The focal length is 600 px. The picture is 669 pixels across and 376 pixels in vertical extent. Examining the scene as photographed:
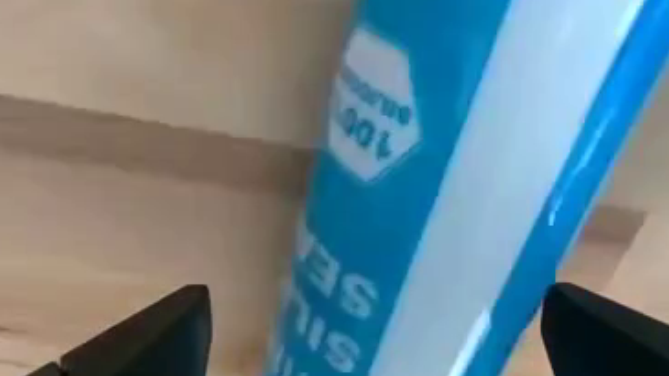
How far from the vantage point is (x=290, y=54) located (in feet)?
0.38

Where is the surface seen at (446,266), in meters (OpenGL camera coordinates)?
(0.016, -0.012, -0.086)

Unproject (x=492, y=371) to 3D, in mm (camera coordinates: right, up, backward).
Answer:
(27, -32, -100)

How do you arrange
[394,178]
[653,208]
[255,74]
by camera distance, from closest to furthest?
[394,178] < [255,74] < [653,208]

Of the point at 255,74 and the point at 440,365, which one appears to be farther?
the point at 255,74

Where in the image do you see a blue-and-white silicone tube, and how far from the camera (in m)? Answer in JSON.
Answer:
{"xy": [504, 169], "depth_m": 0.079}

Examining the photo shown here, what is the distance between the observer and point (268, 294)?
0.14 m

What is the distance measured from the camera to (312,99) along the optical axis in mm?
119

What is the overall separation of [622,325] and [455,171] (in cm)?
3.3

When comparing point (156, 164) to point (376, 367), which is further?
point (156, 164)

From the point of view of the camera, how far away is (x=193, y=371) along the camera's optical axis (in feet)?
0.30

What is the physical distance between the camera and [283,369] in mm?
108

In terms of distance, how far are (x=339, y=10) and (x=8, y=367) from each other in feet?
0.40

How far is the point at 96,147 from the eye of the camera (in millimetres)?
121

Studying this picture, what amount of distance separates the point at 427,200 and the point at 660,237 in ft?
0.29

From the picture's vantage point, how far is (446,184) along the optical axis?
0.266 ft

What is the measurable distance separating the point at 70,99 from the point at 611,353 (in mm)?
105

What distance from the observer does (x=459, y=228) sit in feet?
0.27
